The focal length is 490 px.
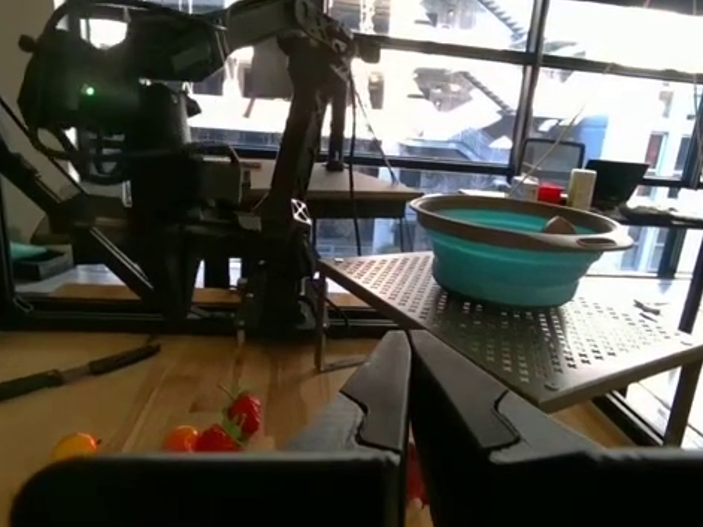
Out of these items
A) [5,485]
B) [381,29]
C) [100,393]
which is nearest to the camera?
[5,485]

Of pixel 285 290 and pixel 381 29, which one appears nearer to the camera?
pixel 285 290

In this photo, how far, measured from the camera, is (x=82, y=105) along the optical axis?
14.97 inches

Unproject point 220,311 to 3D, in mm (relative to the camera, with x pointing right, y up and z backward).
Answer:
(-186, -68, -694)

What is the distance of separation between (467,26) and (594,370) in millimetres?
3403

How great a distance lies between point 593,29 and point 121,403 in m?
3.799

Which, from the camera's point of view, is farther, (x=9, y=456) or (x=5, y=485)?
(x=9, y=456)

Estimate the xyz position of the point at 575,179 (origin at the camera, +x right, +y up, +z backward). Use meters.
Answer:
(1.073, 0.400, -2.269)

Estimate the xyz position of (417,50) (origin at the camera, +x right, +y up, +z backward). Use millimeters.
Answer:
(446, 1442, -3239)

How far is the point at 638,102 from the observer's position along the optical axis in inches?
132.72

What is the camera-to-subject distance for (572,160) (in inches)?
133.97

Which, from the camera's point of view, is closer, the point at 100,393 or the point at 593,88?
the point at 100,393

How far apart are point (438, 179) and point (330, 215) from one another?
252.5cm

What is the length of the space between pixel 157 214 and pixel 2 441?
24.1cm

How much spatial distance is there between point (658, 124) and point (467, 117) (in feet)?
4.652

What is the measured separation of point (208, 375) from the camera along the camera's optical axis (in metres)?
0.560

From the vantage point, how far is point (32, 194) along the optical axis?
582 millimetres

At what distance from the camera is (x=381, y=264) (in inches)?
21.20

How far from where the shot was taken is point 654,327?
42.0cm

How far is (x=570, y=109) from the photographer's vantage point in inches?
132.68

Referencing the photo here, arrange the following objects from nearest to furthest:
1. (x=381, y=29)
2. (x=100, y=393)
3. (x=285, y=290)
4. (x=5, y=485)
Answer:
1. (x=5, y=485)
2. (x=100, y=393)
3. (x=285, y=290)
4. (x=381, y=29)

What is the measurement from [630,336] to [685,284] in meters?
3.813

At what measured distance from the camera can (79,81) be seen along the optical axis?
1.240 ft
